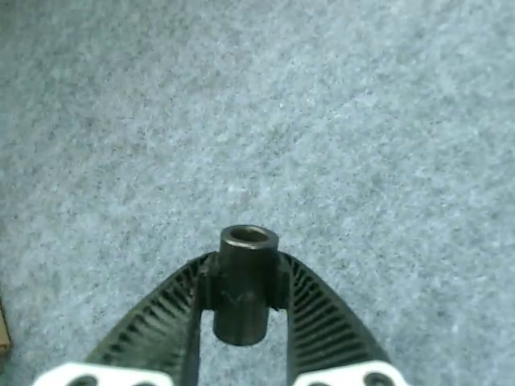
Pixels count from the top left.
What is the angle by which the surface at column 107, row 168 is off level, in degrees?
0
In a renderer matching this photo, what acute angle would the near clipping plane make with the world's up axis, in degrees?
66
